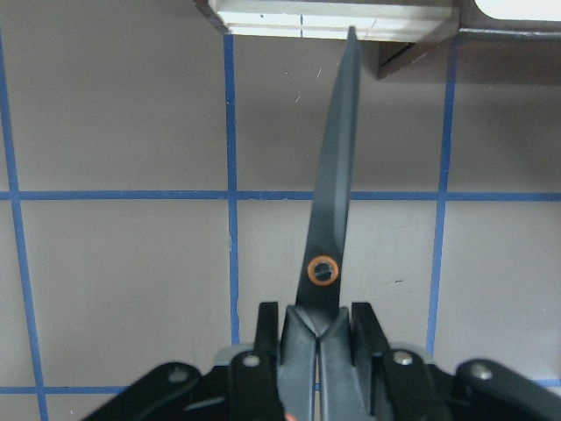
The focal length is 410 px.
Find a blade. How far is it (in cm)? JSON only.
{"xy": [316, 298], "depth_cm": 14.2}
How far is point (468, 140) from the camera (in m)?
0.457
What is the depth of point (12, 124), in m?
0.440
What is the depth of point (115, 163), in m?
0.444
